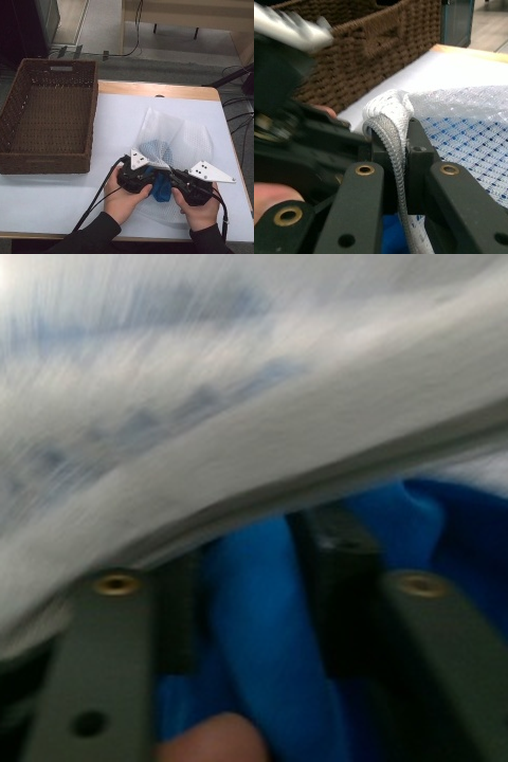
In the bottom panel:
Of the blue cloth at [263, 636] and point [504, 621], which one is farther from the camera?
[A] the blue cloth at [263, 636]
[B] point [504, 621]
Answer:
[B]
In the actual world, the blue cloth at [263, 636] is how far from point [121, 494]?
[A] 173 millimeters
[B] 41 millimeters
[C] 84 millimeters
Answer:
[B]
Is distance camera to point [206, 678] smaller than 50 millimeters?
[A] Yes
[B] No
Answer:
[B]
